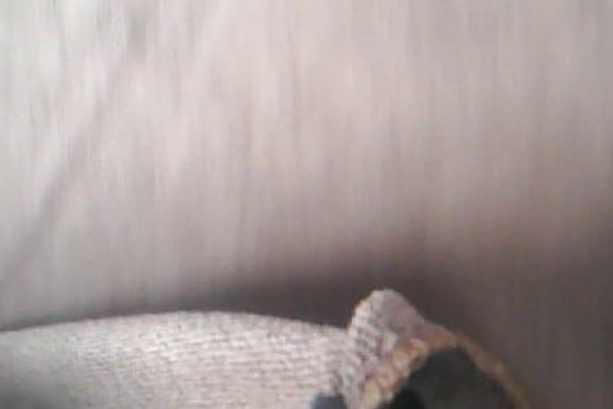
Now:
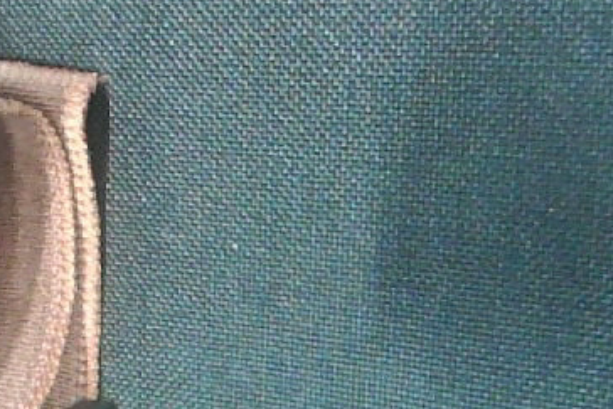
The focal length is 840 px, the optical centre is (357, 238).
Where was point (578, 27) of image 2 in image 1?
out of view
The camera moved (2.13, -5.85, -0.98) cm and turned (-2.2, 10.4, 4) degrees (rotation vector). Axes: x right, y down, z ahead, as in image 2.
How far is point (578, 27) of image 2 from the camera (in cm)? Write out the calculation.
Same point in image 1: out of view, so can't triangulate
Depth ≈ 16.3 cm
